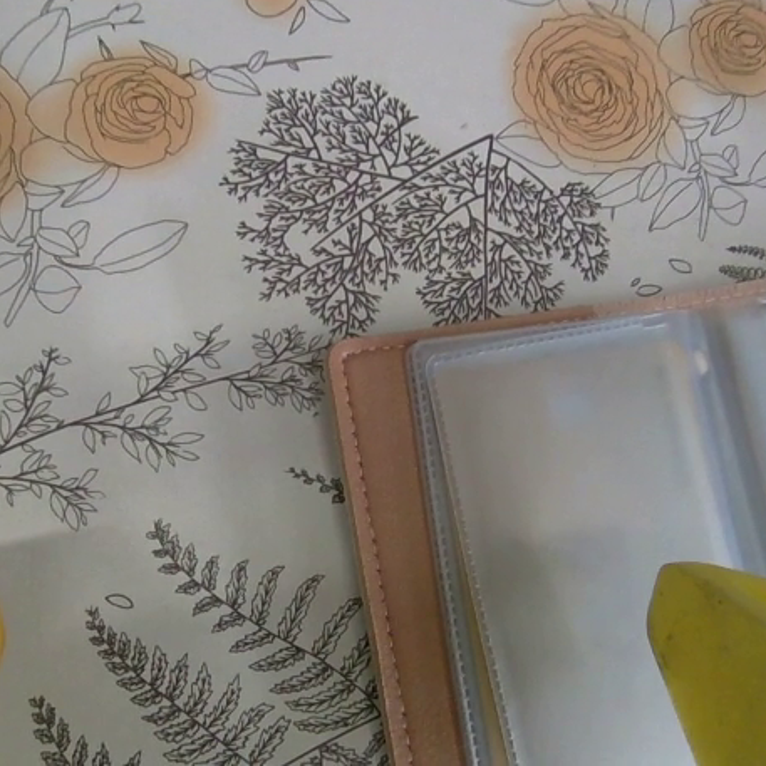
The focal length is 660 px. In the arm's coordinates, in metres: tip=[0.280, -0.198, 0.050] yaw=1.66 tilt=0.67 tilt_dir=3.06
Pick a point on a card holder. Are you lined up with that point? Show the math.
Card holder: pixel (381, 548)
Spot straight below the gripper: (298, 576)
Gap right in the picture ≈ 0.016 m
Gap up in the picture ≈ 0.006 m
Picture right, in the arm's axes = (cos(yaw), sin(yaw)) = (cos(1.66), sin(1.66)) = (-0.089, 0.996)
Picture up, in the arm's axes = (-sin(yaw), cos(yaw)) = (-0.996, -0.089)
Move = gap right × picture right + gap up × picture up = 0.016 × (-0.089, 0.996) + 0.006 × (-0.996, -0.089) = (-0.007, 0.015) m
Goal = tip + move = (0.280, -0.198) + (-0.007, 0.015) = (0.273, -0.183) m
Length of the move = √((-0.007)² + 0.015²) = 0.017 m
Lined up (within 0.02 m)? 0.017 < 0.02, so yes
